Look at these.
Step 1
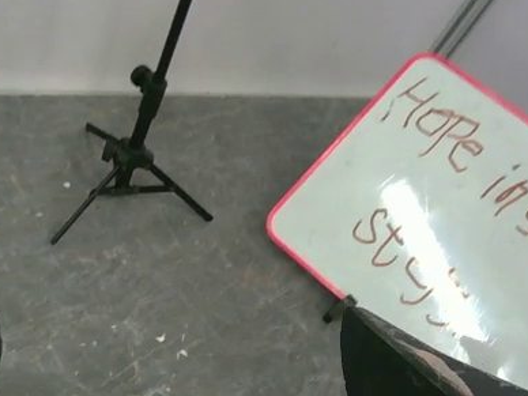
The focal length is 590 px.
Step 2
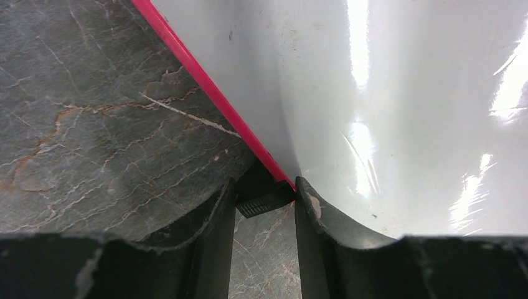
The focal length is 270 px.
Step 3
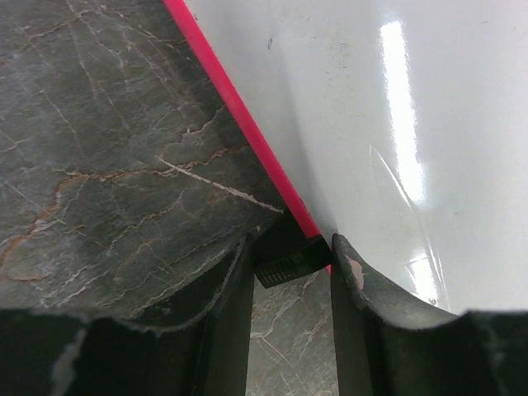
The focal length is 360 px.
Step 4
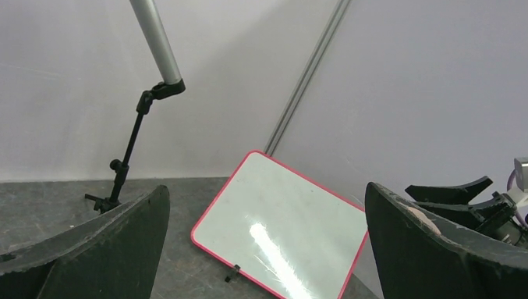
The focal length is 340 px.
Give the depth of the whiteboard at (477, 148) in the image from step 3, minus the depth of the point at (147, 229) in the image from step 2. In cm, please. 3.0 centimetres
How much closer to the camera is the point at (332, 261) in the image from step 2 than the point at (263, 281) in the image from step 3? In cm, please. 9.0 centimetres
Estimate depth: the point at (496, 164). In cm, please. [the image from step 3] 16.7 centimetres
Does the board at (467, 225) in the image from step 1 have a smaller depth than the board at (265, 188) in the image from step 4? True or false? true
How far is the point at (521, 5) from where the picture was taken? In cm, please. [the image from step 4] 73.2 centimetres
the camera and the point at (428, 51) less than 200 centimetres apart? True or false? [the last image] true
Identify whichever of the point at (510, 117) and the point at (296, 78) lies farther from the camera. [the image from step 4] the point at (296, 78)
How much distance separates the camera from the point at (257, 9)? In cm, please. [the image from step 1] 80.5 centimetres
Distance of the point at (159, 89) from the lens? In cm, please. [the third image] 14.1 centimetres
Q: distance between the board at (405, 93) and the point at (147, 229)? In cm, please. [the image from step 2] 16.0 centimetres
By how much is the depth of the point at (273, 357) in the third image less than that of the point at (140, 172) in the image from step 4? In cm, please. 74.9 centimetres
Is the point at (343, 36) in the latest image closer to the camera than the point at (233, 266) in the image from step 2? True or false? false
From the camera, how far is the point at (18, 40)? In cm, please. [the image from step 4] 59.5 centimetres
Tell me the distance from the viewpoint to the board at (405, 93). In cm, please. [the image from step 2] 15.8 centimetres
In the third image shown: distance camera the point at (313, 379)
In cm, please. 17.9 centimetres
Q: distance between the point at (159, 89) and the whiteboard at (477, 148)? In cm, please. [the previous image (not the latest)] 14.6 centimetres
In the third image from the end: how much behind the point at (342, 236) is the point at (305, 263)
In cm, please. 3.2 centimetres
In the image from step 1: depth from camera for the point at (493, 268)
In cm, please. 64.6 centimetres
